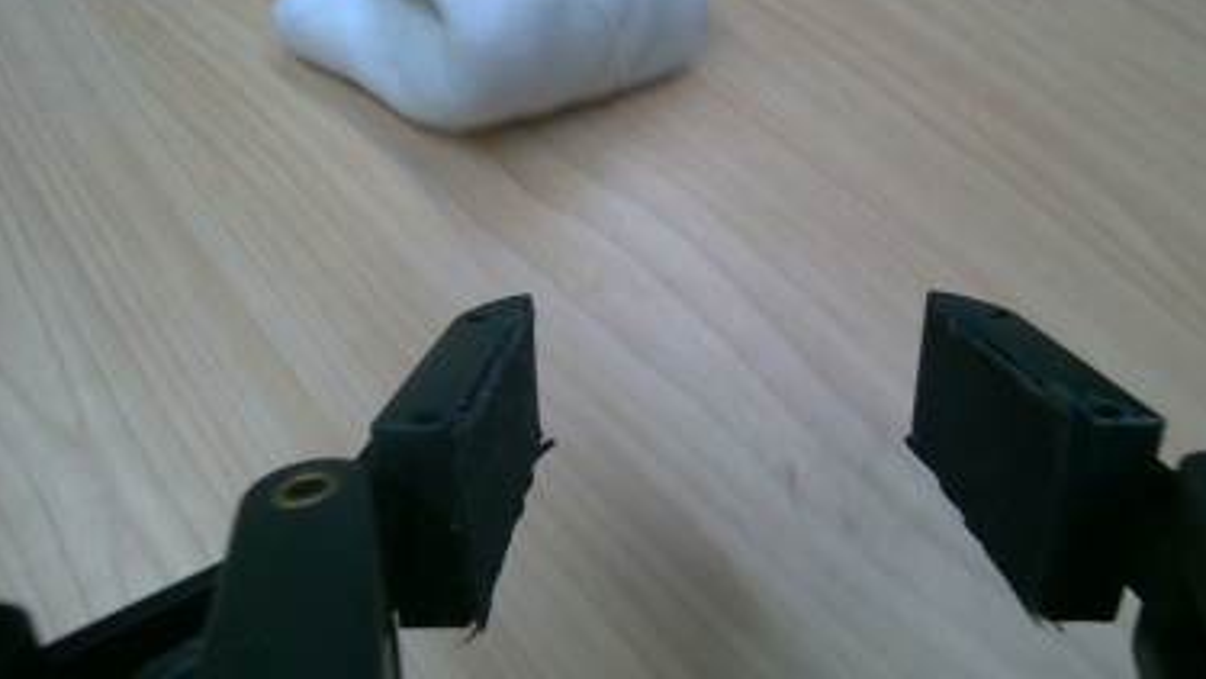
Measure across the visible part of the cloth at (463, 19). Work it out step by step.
True span ≈ 11.7 cm
Endpoints: (274, 19), (705, 19)
Apparent span = 705 - 274 = 431 px
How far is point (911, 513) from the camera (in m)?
0.151
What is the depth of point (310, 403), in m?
0.148
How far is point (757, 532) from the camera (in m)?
0.145
